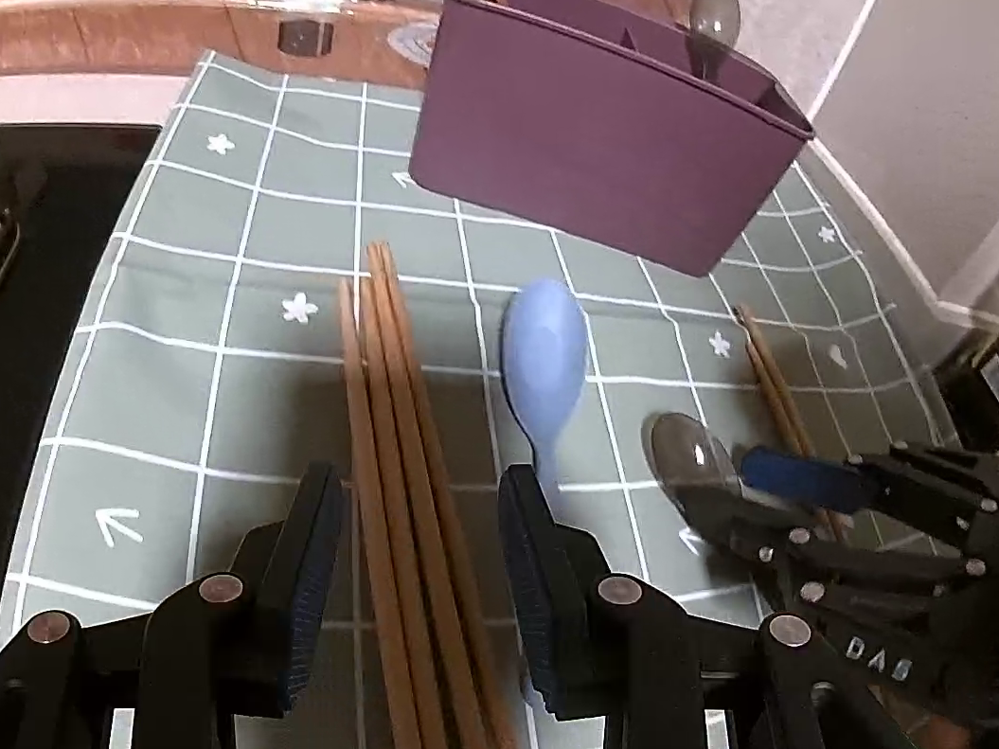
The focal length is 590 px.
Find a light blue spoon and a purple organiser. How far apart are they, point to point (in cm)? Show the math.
Light blue spoon: pixel (543, 320), depth: about 21.4 cm
Purple organiser: pixel (568, 111), depth: about 24.1 cm
Gap in the image plane: about 9.5 cm
Depth gap = 24.1 - 21.4 = 2.7 cm
Distance = sqrt(gap in the image plane^2 + depth gap^2) = sqrt(9.5^2 + 2.7^2) = 9.9 cm
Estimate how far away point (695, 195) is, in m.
0.258
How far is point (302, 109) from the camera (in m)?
0.314
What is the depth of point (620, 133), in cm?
24.3
